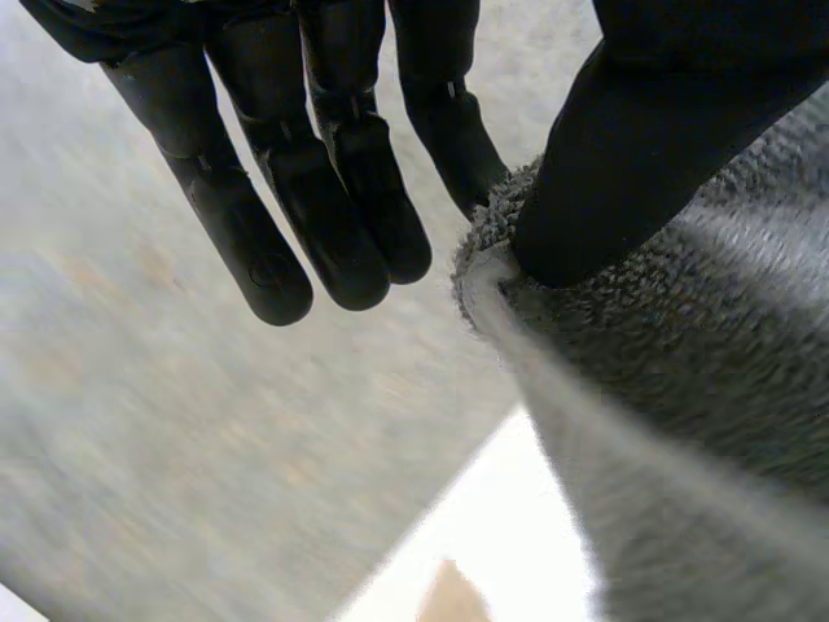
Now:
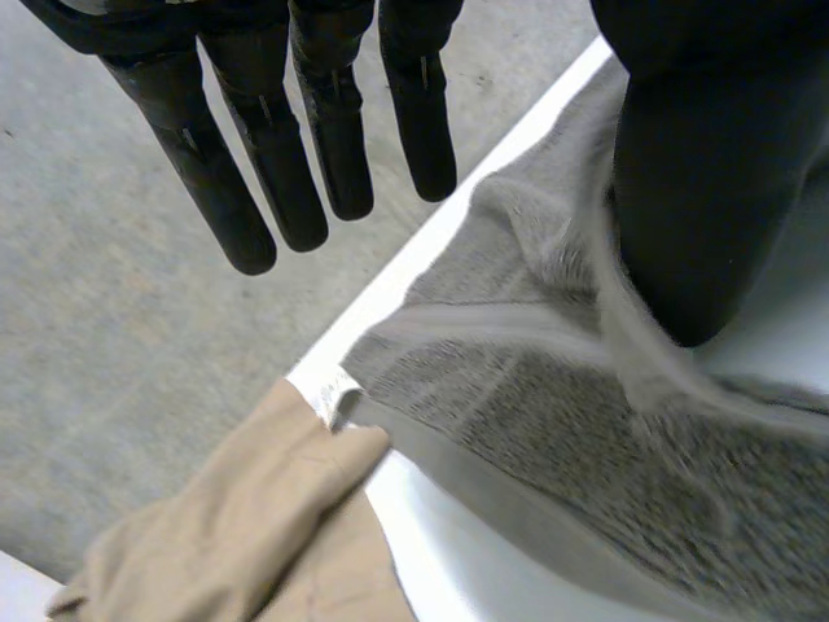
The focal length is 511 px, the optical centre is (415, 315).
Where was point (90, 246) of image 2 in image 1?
[243, 388]
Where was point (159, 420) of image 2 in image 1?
[301, 561]
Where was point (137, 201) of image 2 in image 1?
[287, 341]
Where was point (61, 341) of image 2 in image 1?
[214, 482]
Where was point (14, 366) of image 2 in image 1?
[173, 506]
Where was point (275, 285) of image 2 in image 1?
[416, 420]
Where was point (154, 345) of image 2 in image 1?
[299, 484]
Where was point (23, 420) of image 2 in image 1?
[178, 561]
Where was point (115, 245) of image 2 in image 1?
[266, 385]
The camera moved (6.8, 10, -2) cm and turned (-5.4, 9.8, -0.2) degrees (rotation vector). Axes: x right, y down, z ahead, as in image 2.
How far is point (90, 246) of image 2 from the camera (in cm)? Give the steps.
Match in image 1: (243, 388)
Lens distortion: small
With the camera's turn undone = (243, 388) rotated by (5.4, -9.8, 0.2) degrees = (141, 342)
Parallax in y = 342 - 246 = 96 px
Pixels from centre = 342 - 315 = 27 px
Depth = (focal length × move down - pixels from centre × move ahead) / parallax = (511 × 10 - 27 × (-2)) / 96 = (5110 - (-54)) / 96 = 5164 / 96 = 53.8 cm
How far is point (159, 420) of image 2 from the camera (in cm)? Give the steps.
Match in image 1: (301, 561)
Lens distortion: small
With the camera's turn undone = (301, 561) rotated by (5.4, -9.8, 0.2) degrees = (211, 515)
Parallax in y = 515 - 420 = 95 px
Pixels from centre = 515 - 315 = 200 px
Depth = (focal length × move down - pixels from centre × move ahead) / parallax = (511 × 10 - 200 × (-2)) / 95 = (5110 - (-400)) / 95 = 5510 / 95 = 58.0 cm
